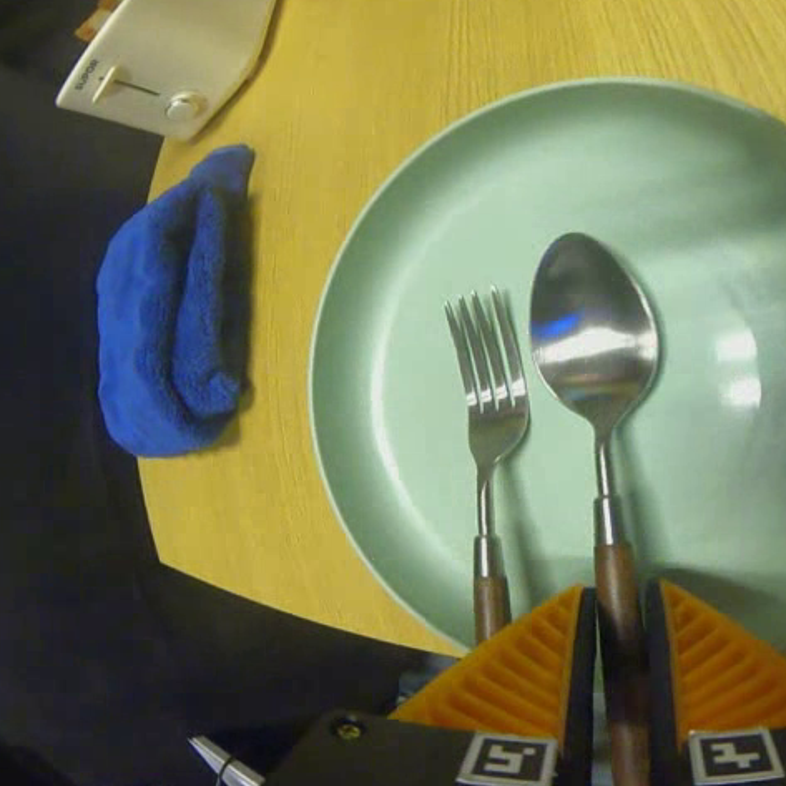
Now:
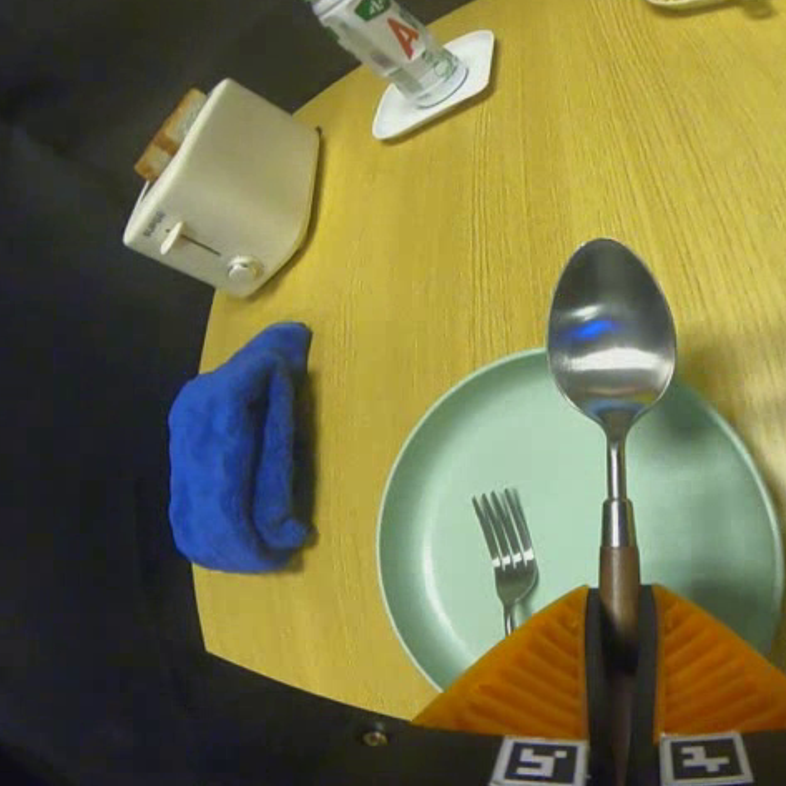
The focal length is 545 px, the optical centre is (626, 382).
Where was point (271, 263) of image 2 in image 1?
[216, 96]
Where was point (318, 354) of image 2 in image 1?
[260, 175]
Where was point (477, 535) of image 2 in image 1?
[447, 361]
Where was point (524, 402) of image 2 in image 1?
[504, 172]
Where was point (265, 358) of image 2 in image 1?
[194, 183]
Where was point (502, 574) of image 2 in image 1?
[480, 417]
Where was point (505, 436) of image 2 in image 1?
[480, 214]
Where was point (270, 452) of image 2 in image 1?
[194, 294]
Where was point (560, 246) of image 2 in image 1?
[565, 12]
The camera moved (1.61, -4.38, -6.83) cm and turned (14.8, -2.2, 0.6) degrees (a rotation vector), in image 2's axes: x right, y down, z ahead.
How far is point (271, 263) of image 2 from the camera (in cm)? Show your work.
Same point in image 1: (216, 96)
Lens distortion: too large to triangulate
Depth ≈ 39.5 cm
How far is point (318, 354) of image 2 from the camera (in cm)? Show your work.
Same point in image 1: (260, 175)
Lens distortion: too large to triangulate
Depth ≈ 35.3 cm
